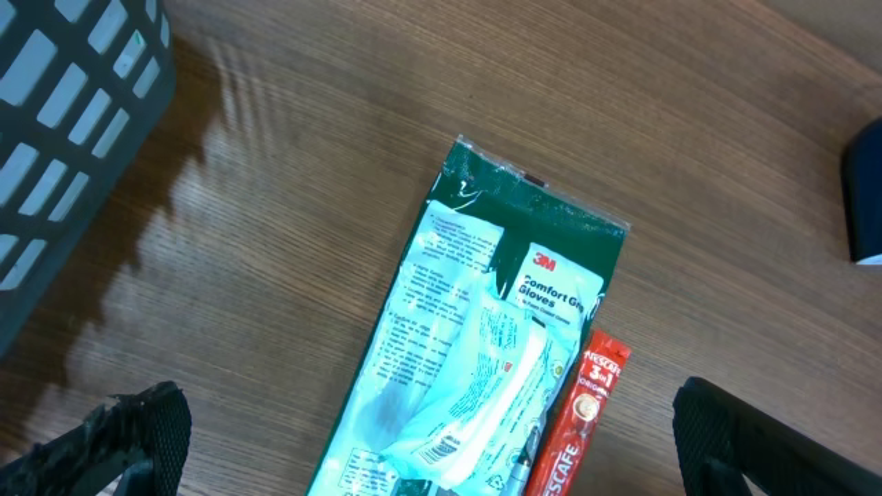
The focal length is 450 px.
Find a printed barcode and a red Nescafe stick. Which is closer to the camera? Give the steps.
Printed barcode: at (445, 448), depth ≈ 24.0 cm
Red Nescafe stick: at (608, 353), depth ≈ 30.5 cm
Comparison: 24.0 < 30.5
Closer: printed barcode
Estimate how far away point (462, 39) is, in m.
0.324
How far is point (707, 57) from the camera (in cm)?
36.6
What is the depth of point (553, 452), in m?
0.285
